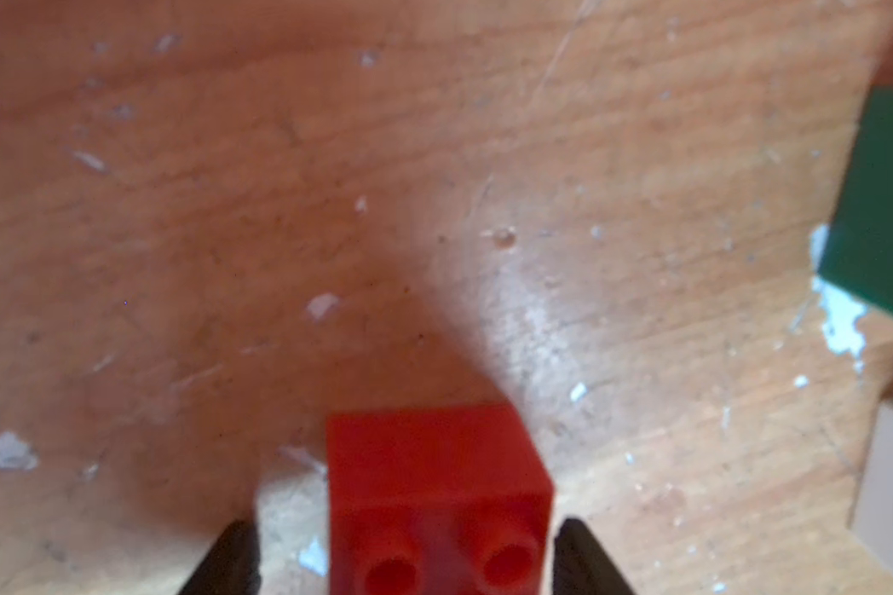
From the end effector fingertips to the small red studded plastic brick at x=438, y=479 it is 2 cm.
